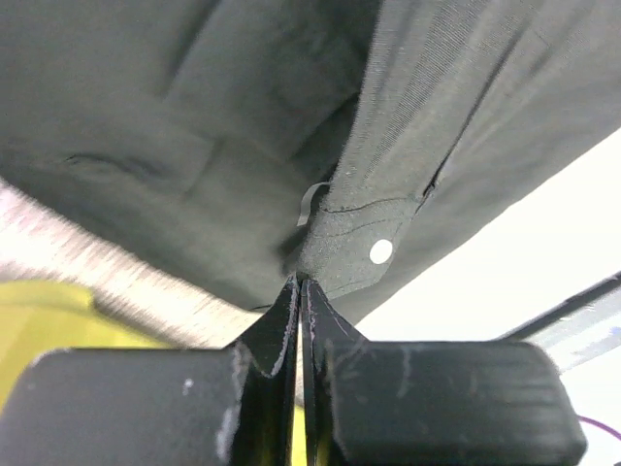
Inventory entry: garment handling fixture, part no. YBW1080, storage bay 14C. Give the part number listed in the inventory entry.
The part number is YBW1080.
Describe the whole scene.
A dark, creased piece of clothing with stitched seams and a white button fills much of the view, with a black two-fingered gripper in front of it. Something yellow and a pale, speckled surface are at the lower left, and a bright white area is on the right.
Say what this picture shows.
A close-up of a dark garment with a white button, with the tips of a black gripper touching or nearly touching the fabric.
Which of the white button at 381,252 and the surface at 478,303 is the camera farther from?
the surface at 478,303
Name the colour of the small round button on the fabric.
White.
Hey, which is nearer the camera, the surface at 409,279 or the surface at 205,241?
the surface at 205,241
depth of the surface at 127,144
0.178 meters
